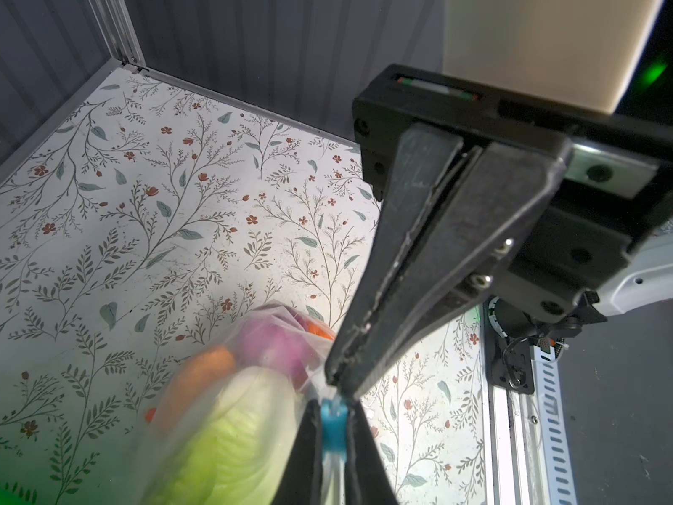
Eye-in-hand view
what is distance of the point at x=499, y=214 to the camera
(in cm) roughly 7.6 centimetres
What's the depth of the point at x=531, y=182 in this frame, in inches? roughly 2.9 inches
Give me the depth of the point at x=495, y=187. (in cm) roughly 7.7 centimetres
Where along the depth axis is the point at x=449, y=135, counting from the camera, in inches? roughly 3.4 inches
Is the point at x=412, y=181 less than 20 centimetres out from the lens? yes
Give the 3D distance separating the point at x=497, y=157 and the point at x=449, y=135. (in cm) roughly 1.6 centimetres
